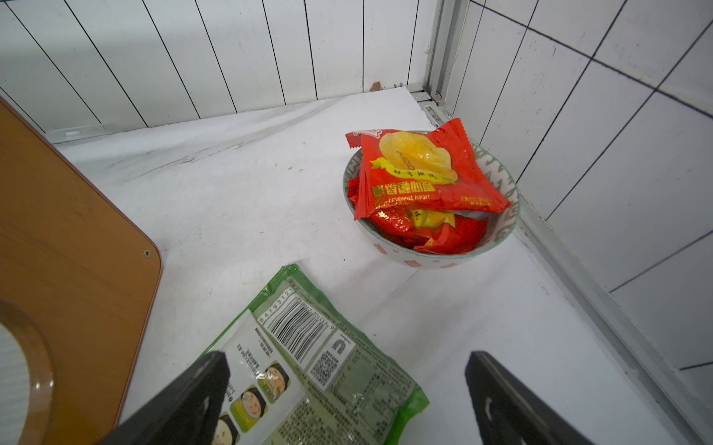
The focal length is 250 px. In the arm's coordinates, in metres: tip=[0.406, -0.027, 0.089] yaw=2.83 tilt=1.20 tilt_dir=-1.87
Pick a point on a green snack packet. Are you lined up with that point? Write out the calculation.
Green snack packet: pixel (320, 355)
Where the gripper would land if lowered straight down: (353, 396)
Offset right in the picture ≈ -0.020 m
Offset up in the picture ≈ 0.020 m
Picture right, in the arm's axes = (cos(yaw), sin(yaw)) = (cos(2.83), sin(2.83)) = (-0.952, 0.307)
Picture up, in the arm's axes = (-sin(yaw), cos(yaw)) = (-0.307, -0.952)
Move = offset right × picture right + offset up × picture up = -0.020 × (-0.952, 0.307) + 0.020 × (-0.307, -0.952) = (0.013, -0.025) m
New position = tip + move = (0.406, -0.027) + (0.013, -0.025) = (0.419, -0.052) m
Length of the move = √(0.013² + (-0.025)²) = 0.028 m
Lined up (within 0.02 m)? 0.028 ≥ 0.02, so no
